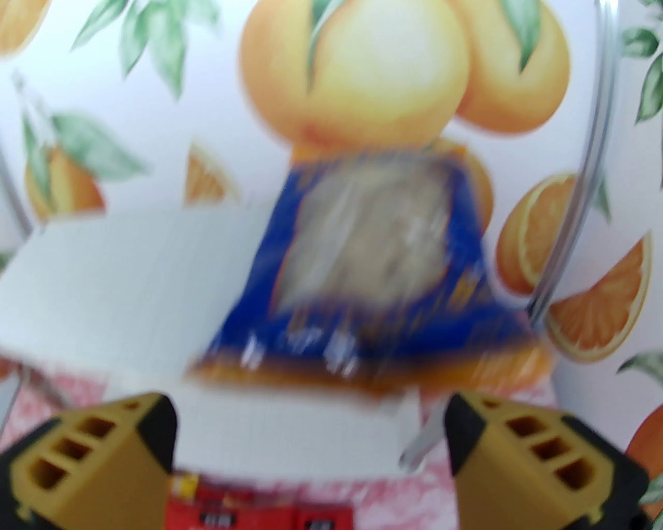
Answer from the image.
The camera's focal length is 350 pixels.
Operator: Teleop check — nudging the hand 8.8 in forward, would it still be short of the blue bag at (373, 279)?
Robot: No
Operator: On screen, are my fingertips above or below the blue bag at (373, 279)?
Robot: Below
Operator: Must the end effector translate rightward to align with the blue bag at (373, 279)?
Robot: Yes
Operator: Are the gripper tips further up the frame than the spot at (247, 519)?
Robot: Yes
